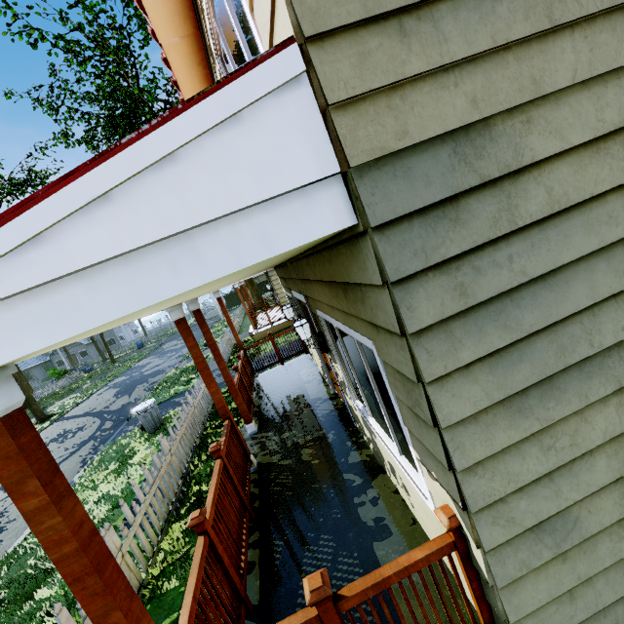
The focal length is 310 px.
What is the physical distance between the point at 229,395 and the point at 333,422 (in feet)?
19.0

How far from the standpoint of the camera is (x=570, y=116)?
56.0 inches

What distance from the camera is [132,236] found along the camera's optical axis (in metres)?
1.19

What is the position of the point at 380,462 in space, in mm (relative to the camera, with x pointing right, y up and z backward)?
(864, -1893, -3920)

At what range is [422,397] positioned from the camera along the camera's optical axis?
1.51m

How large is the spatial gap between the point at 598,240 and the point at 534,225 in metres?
0.35

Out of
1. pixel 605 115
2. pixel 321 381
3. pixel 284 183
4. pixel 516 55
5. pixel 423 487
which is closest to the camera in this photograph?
pixel 284 183

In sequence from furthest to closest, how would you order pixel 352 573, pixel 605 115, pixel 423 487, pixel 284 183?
pixel 352 573 > pixel 423 487 > pixel 605 115 > pixel 284 183

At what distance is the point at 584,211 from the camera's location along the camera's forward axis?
1496 mm

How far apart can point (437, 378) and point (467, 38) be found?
1462 mm

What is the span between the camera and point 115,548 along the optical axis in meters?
3.82

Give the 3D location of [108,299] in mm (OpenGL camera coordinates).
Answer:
(-793, 48, -1218)

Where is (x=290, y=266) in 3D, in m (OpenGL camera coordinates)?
(-0.34, 0.70, -4.83)

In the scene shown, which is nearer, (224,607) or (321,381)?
(224,607)

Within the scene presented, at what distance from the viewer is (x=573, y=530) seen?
1704mm

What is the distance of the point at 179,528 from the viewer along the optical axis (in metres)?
4.89

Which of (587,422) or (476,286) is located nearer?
(476,286)

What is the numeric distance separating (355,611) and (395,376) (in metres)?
2.13

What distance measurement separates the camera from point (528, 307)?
4.92ft

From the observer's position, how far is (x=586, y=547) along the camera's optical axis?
174 centimetres

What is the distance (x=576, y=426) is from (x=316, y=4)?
2282 mm

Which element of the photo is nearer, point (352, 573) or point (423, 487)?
point (423, 487)

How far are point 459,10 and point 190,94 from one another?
15.9 feet
